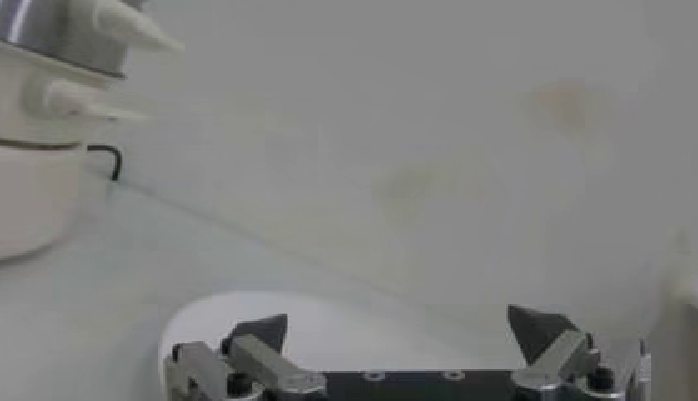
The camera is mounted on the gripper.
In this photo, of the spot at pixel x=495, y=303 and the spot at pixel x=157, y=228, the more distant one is the spot at pixel x=495, y=303.
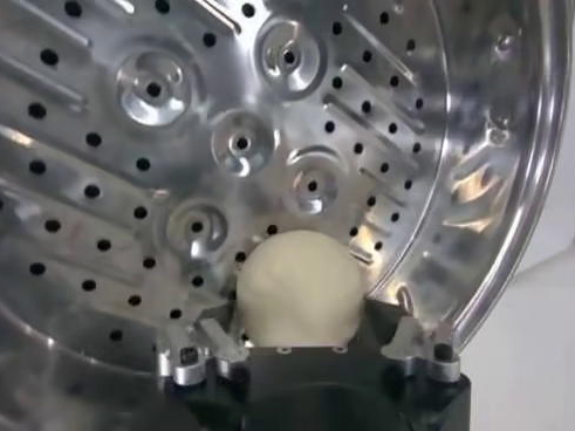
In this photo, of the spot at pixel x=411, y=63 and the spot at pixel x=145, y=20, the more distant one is the spot at pixel x=411, y=63.
